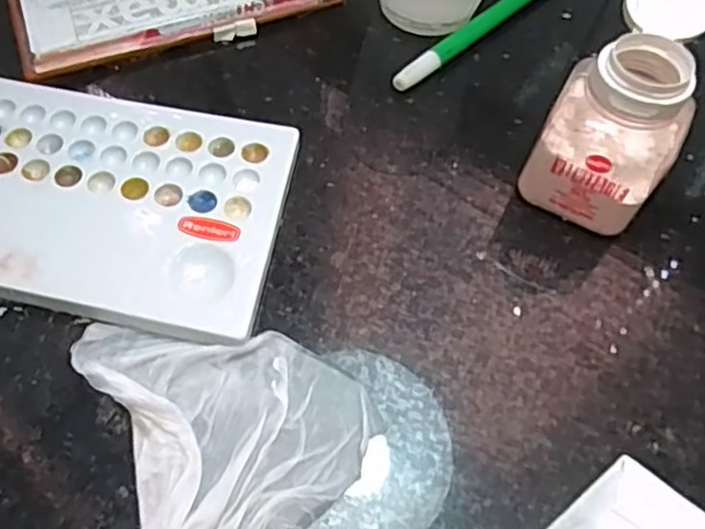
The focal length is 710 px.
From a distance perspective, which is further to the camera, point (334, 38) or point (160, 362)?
point (334, 38)

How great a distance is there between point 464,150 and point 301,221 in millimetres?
76

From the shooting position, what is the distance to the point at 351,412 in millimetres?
238

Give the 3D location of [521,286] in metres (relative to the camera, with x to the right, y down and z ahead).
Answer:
(0.059, 0.006, 0.268)

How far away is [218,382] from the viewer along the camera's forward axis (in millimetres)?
237

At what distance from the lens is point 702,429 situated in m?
0.25

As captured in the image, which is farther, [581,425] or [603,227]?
[603,227]

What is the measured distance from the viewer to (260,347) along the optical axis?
0.24 meters

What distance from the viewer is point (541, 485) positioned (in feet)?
0.77

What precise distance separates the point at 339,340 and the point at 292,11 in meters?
0.16

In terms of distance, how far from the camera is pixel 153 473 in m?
0.22

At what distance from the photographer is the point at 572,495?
0.769 ft

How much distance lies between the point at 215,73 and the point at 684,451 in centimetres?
22.5

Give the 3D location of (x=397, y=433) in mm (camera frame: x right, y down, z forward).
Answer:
(12, 53, 237)

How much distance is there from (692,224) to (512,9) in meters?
0.12

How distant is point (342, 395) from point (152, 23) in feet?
0.60

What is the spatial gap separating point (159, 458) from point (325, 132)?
0.474 ft

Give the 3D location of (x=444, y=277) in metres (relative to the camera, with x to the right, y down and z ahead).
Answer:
(0.032, 0.004, 0.266)

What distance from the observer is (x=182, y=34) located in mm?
307

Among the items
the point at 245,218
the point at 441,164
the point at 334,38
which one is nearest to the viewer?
the point at 245,218

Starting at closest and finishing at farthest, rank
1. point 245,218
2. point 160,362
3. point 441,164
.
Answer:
point 160,362
point 245,218
point 441,164

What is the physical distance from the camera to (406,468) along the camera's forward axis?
233 millimetres

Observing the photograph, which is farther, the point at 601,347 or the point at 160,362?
the point at 601,347
